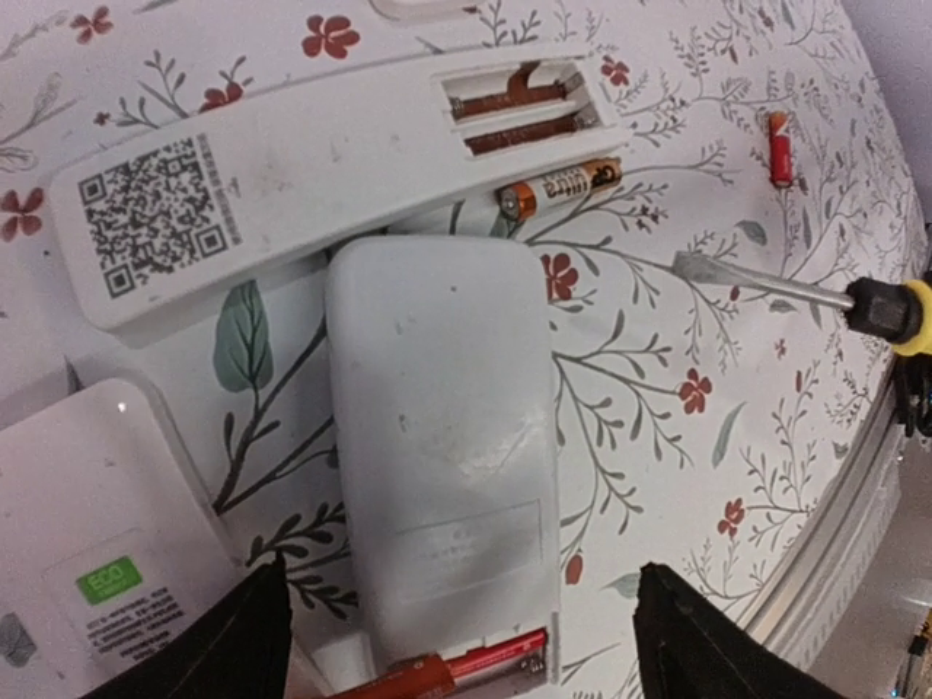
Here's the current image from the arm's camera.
[INFO] the orange battery near (x=529, y=197) horizontal offset from tool tip: 0.018 m to the right.
[INFO] the red battery near (x=781, y=153) lateral side relative to the gripper: Right.
[INFO] the red battery near (x=781, y=153) approach depth from the gripper tips: 0.157 m.
[INFO] the orange battery near (x=529, y=197) ahead of fingertips along the approach axis: 0.071 m.
